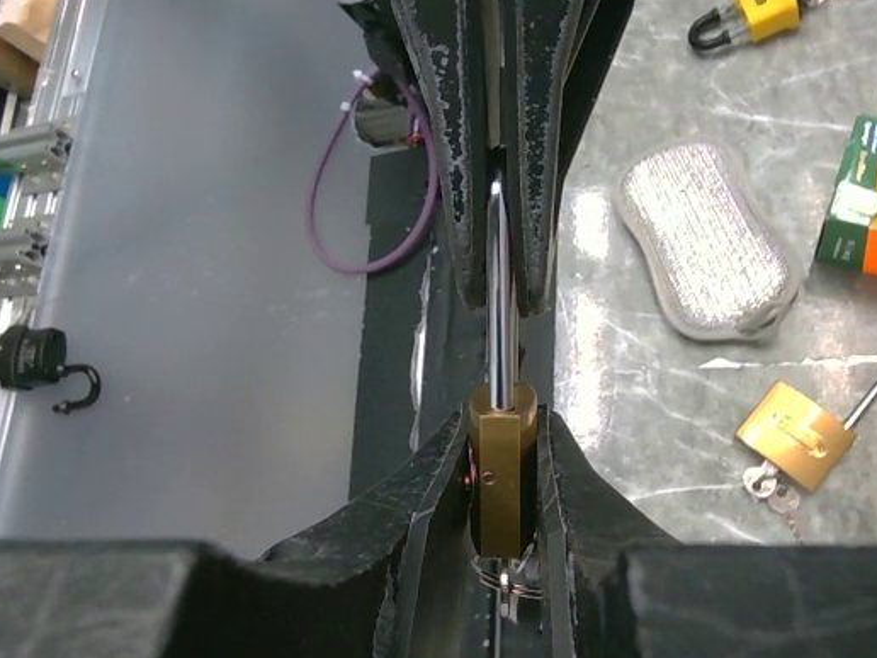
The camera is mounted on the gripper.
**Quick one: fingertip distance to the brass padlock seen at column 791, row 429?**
30.9 centimetres from the fingertips.

